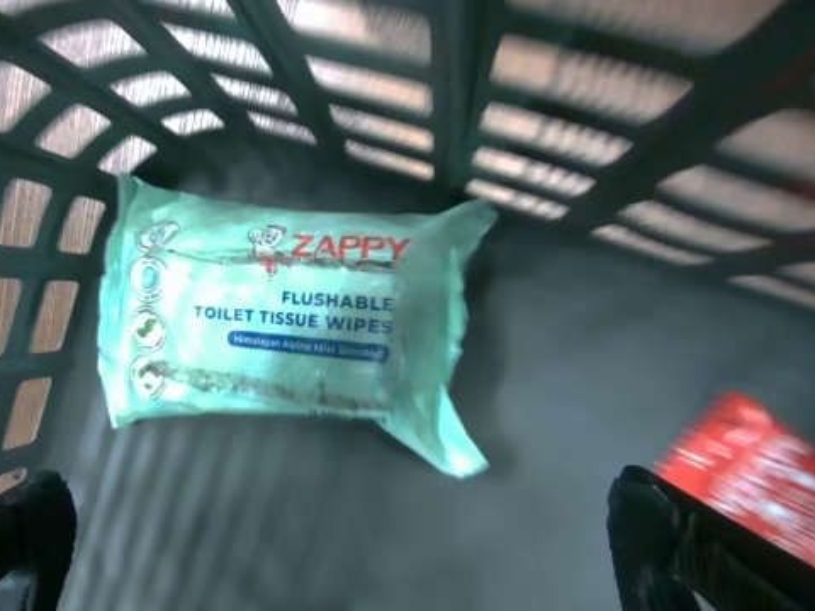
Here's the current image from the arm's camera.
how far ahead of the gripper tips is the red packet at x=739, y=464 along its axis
49 mm ahead.
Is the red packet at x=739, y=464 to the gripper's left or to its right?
The red packet at x=739, y=464? right.
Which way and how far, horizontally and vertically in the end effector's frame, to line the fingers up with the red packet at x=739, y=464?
Move 114 mm to the right and 36 mm down.
